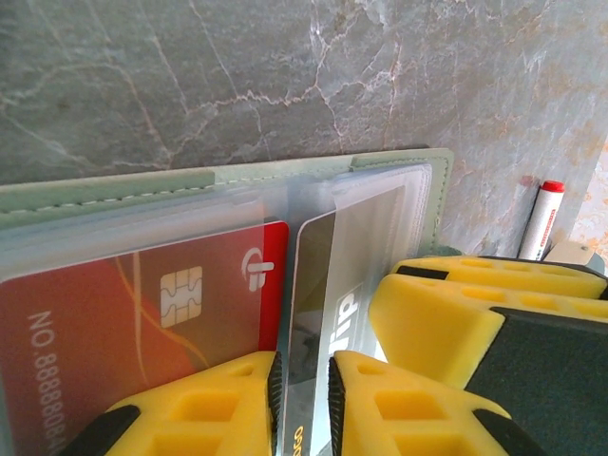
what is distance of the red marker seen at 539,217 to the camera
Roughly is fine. 28 centimetres
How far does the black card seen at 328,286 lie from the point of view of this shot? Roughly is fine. 10 centimetres
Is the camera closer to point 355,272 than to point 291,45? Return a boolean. False
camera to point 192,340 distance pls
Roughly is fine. 7 centimetres
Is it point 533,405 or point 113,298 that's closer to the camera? Point 113,298
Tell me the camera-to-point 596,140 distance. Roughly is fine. 39 centimetres
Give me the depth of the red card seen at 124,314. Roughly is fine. 6 centimetres
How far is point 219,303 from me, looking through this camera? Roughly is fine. 8 centimetres
